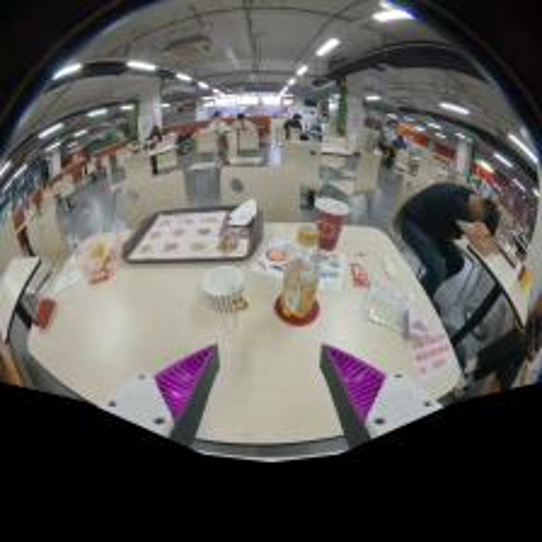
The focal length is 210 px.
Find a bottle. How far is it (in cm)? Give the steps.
Position in the image: (306, 257)
Edge pixels: (287, 268), (317, 274)
Span in pixels = √((317 − 287)² + (274 − 268)²) = 31 px
Real span ≈ 4.7 cm
Depth = focal length × real span / span in pixels = 210 × 4.7 / 31 = 31.8 cm
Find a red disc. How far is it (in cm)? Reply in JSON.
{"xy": [277, 308], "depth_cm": 41.9}
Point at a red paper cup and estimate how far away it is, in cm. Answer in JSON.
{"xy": [330, 214], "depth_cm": 49.5}
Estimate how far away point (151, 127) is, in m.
4.340
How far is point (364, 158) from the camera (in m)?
1.533
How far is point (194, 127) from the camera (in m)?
4.857
